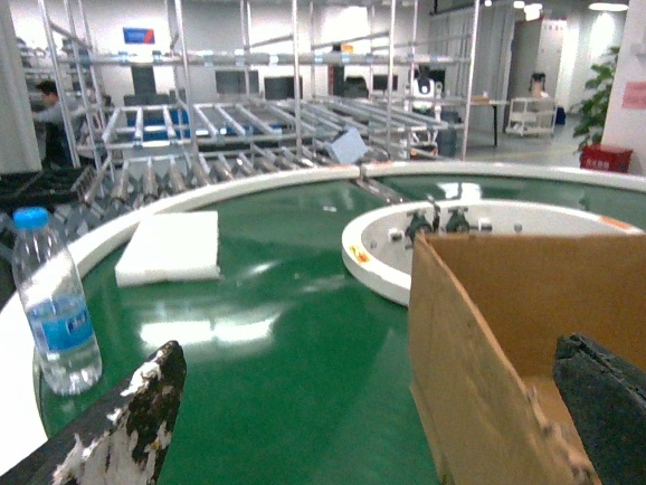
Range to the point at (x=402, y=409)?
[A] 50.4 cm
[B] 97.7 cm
A
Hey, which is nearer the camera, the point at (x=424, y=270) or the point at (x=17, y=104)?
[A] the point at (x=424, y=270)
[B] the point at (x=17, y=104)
A
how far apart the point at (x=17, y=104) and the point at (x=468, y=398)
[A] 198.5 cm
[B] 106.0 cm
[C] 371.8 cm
A
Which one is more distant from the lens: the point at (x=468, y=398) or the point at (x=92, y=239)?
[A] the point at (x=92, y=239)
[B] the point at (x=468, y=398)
A
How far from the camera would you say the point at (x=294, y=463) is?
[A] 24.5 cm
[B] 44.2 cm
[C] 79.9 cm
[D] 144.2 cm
B
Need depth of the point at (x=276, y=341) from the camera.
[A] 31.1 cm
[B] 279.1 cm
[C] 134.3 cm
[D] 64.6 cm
D
